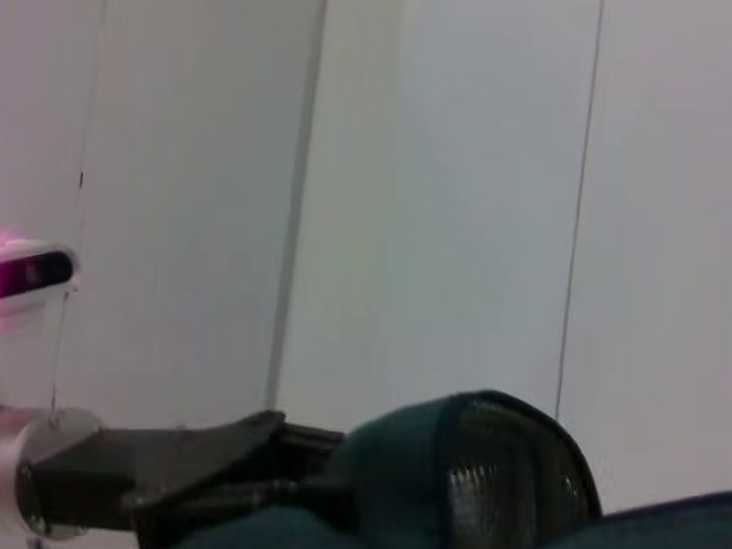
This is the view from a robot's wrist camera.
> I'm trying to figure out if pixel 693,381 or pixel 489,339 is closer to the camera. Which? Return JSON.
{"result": "pixel 693,381"}
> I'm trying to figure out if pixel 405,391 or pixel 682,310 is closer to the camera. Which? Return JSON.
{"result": "pixel 682,310"}
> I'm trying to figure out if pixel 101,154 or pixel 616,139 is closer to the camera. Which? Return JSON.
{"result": "pixel 616,139"}
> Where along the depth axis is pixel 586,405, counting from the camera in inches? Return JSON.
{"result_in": 22.6}
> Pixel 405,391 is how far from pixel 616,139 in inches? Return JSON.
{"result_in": 14.0}
